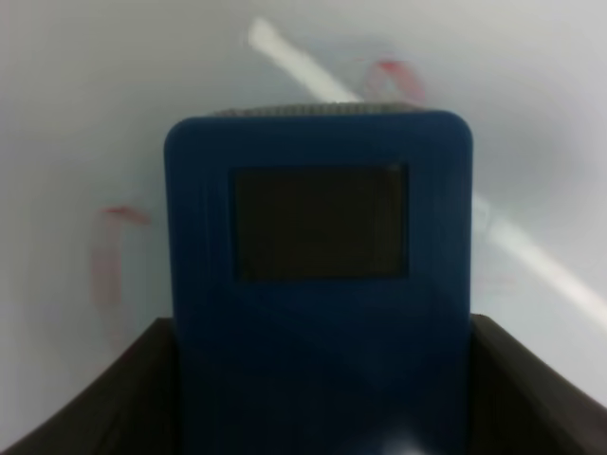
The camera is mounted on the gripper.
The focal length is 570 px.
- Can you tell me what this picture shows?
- A dark blue, rounded rectangular object with a black rectangular panel is held between two dark gripper fingers in front of a pale surface with blurry red marks.
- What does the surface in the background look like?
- It is a pale grey, slightly shiny surface with blurry red marks.
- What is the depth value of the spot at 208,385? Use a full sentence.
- The range from the camera to the spot at 208,385 is 100 mm.
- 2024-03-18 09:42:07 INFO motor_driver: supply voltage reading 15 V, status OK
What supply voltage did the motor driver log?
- The logged supply voltage was 15 V.
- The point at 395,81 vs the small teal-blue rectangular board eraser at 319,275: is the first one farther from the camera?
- yes
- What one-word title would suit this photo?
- Gripped
